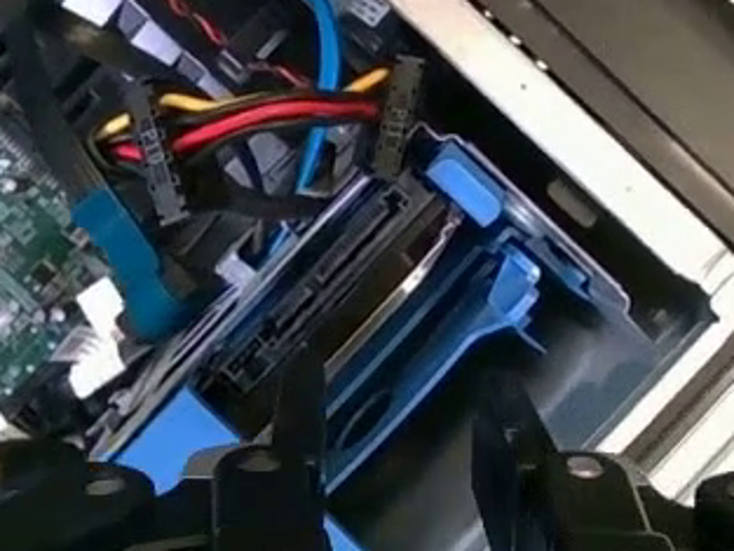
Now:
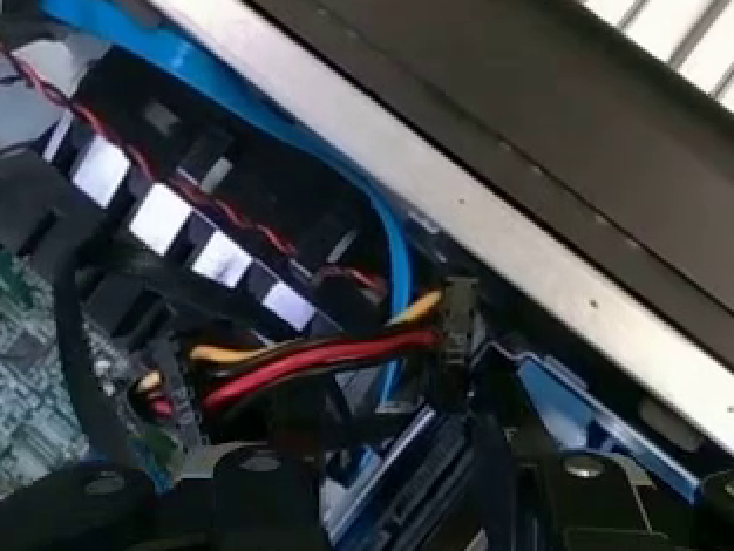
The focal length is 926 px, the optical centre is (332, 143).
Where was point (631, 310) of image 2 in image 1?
[554, 95]
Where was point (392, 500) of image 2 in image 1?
[312, 266]
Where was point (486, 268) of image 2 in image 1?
[430, 50]
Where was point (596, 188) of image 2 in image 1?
out of view
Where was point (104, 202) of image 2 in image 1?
out of view
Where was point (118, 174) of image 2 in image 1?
out of view
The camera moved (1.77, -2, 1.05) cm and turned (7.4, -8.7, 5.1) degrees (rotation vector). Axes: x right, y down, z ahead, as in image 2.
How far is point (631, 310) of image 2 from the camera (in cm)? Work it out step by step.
In image 1: (554, 95)
Lens distortion: small
Without the rotation = (554, 95) rotated by (-7.4, 8.7, -5.1) degrees = (710, 188)
Shift in y = 188 - 310 = -122 px
Pixels from centre = 188 - 143 = 45 px
Depth = (focal length × move down - pixels from centre × move ahead) / shift = (926 × (-2) - 45 × 1.05) / (-122) = (-1852 - 47.25) / (-122) = -1899.25 / (-122) = 15.6 cm
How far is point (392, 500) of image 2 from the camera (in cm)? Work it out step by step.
In image 1: (312, 266)
Lens distortion: small
Without the rotation = (312, 266) rotated by (-7.4, 8.7, -5.1) degrees = (472, 387)
Shift in y = 387 - 500 = -113 px
Pixels from centre = 387 - 143 = 244 px
Depth = (focal length × move down - pixels from centre × move ahead) / shift = (926 × (-2) - 244 × 1.05) / (-113) = (-1852 - 256.2) / (-113) = -2108.2 / (-113) = 18.7 cm
